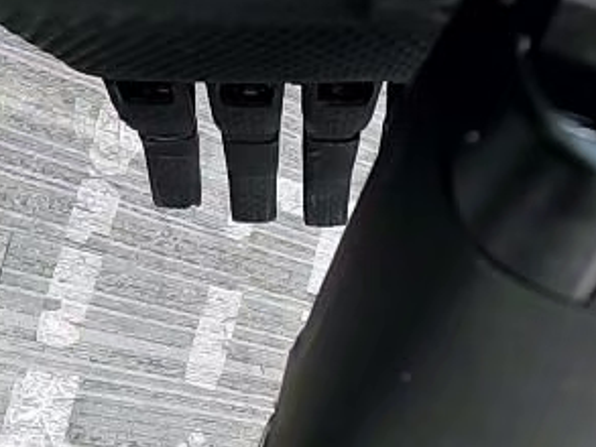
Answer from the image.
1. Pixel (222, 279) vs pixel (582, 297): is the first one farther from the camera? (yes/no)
Yes
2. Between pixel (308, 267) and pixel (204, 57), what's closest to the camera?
Pixel (204, 57)
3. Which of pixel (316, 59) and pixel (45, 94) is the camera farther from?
Pixel (45, 94)
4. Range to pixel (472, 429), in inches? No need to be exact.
Approximately 2in
